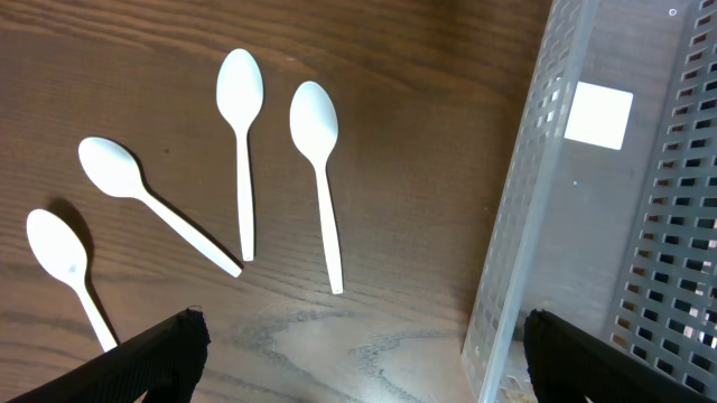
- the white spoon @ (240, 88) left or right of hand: left
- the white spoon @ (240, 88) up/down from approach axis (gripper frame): up 26 mm
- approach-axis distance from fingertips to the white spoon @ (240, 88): 224 mm
